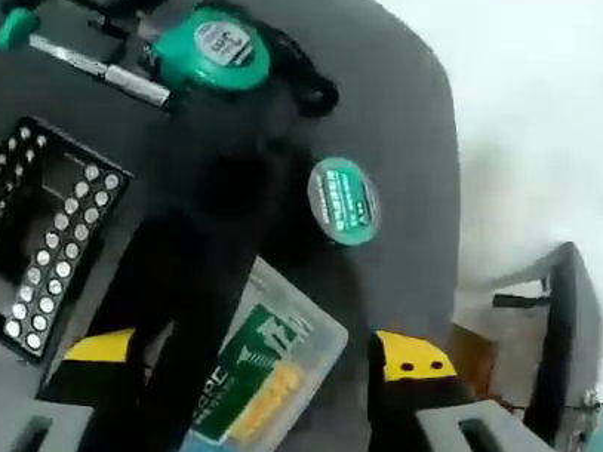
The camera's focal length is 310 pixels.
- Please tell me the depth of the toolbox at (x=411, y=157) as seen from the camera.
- 24.0 cm
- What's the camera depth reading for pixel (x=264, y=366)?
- 13.1 cm
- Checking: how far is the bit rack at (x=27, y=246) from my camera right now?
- 8.2 cm
